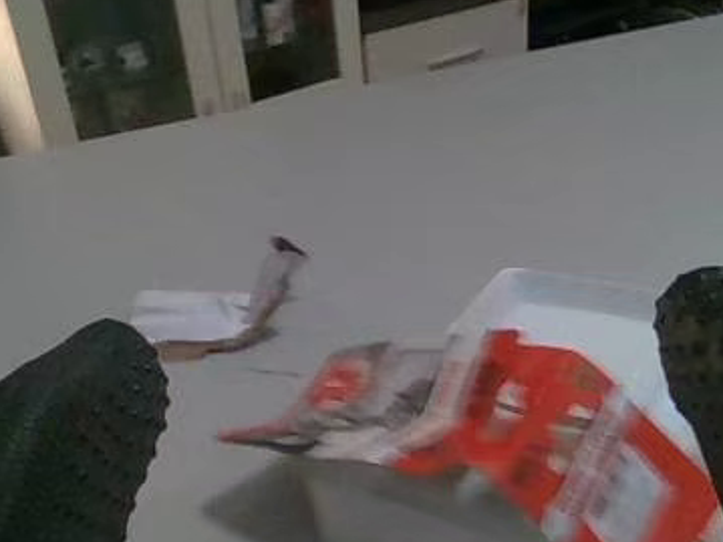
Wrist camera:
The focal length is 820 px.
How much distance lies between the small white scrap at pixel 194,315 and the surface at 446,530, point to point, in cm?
approx 19.4 centimeters
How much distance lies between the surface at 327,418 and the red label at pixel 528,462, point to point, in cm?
approx 7.9 centimeters
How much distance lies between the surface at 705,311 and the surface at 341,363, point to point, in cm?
approx 21.0 centimeters
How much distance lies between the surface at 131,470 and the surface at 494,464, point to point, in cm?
approx 13.3 centimeters
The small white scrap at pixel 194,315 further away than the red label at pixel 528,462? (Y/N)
Y
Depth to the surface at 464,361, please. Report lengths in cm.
Roughly 25.5 centimeters.
